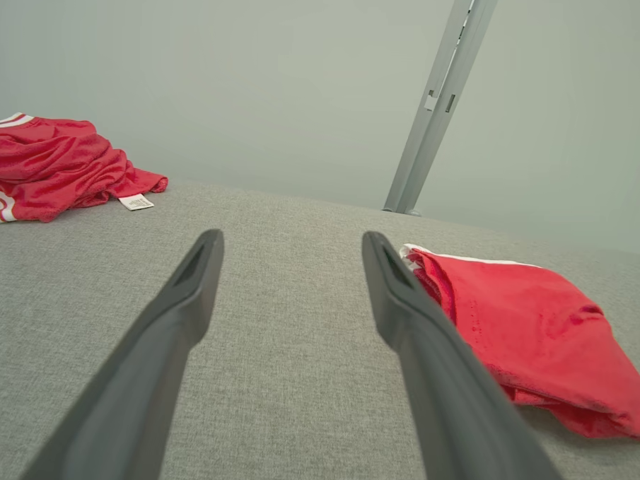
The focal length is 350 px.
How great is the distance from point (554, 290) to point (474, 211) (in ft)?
1.894

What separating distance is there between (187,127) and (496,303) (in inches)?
25.03

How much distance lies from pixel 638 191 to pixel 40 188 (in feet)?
3.759

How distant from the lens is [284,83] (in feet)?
2.141

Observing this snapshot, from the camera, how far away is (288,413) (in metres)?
0.206

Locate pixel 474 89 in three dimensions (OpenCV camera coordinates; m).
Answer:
(0.302, -0.297, 0.702)

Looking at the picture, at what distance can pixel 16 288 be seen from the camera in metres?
0.226

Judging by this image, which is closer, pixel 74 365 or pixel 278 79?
pixel 74 365

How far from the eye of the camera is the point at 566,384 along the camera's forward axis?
222 mm

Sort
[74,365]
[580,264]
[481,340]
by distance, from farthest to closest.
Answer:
[580,264] > [481,340] > [74,365]

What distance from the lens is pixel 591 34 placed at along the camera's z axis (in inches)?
26.21

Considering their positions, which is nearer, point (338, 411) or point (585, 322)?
point (338, 411)

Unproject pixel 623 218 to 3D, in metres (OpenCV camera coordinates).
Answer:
(0.723, -0.054, 0.890)

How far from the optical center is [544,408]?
254mm

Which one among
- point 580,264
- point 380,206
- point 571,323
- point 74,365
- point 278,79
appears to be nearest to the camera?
point 74,365

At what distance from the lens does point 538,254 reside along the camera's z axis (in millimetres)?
475

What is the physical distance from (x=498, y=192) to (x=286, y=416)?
78.2cm

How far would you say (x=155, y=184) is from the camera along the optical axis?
1.267ft

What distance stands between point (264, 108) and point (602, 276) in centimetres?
59.0

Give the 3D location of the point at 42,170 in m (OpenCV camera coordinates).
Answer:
(-0.264, -0.067, 0.296)

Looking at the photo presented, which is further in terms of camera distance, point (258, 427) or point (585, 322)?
point (585, 322)

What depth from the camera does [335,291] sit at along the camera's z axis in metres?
0.302

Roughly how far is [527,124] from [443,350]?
831 mm
